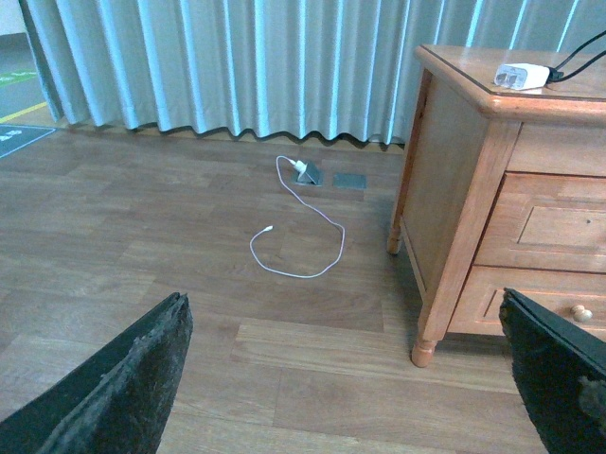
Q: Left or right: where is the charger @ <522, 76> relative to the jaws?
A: The charger @ <522, 76>? right.
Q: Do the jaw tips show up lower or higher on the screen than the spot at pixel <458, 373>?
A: The jaw tips are higher in the photo.
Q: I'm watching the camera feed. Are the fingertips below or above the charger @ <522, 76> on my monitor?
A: In the camera image, the fingertips are below the charger @ <522, 76>.
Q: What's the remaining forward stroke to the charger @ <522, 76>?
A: I'd say 37.4 cm.
